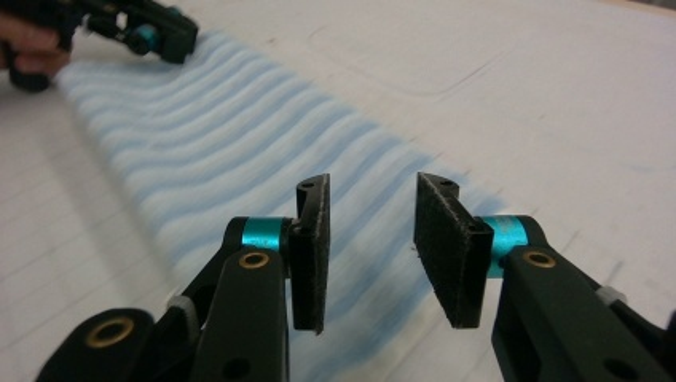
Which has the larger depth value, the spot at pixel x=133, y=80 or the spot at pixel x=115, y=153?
spot at pixel x=133, y=80
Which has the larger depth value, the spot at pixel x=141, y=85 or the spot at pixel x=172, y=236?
spot at pixel x=141, y=85
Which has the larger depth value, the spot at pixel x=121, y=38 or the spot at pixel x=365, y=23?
spot at pixel x=365, y=23
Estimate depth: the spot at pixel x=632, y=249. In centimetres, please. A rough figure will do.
15
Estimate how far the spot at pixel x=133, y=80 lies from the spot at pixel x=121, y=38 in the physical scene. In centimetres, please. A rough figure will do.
4
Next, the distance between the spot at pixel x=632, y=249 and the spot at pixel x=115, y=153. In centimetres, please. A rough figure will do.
29
